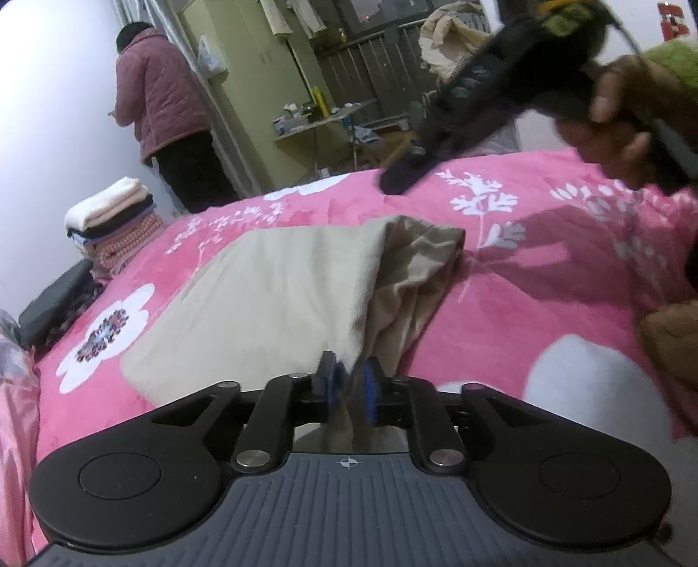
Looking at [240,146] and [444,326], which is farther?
[240,146]

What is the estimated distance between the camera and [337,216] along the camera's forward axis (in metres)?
0.402

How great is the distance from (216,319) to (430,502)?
239 millimetres

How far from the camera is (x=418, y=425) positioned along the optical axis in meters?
0.073

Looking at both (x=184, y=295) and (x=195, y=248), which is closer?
(x=184, y=295)

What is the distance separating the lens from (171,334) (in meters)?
0.255

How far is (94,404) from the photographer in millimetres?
271

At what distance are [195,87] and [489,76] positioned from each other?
5.124 feet

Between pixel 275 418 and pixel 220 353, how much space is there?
15.8cm

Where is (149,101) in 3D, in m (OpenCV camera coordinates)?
(-0.843, -0.790, 1.020)

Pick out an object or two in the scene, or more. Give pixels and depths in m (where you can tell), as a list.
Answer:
- beige garment (279,297)
- purple jacket (161,105): 1.051 m
- pink flowered bedspread (523,271): 0.223 m

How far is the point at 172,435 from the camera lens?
0.201 ft

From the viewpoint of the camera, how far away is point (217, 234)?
0.545 metres

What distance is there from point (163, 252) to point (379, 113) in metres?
2.812

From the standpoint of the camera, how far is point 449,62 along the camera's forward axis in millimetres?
1218

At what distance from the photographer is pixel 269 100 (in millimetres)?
1961

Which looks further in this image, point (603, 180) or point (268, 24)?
point (268, 24)

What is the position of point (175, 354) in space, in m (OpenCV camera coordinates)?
(-0.139, 0.052, 0.232)
